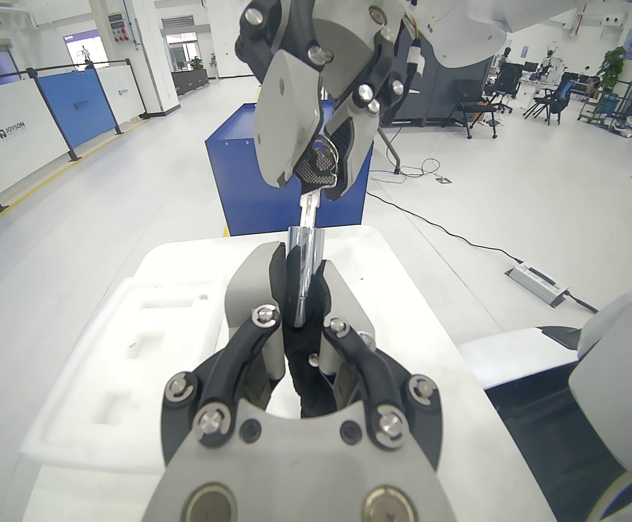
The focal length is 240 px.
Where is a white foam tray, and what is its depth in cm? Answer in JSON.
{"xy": [99, 417], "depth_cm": 27.7}
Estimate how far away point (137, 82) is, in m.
4.43
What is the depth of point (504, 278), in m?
1.33
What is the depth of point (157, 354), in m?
0.34
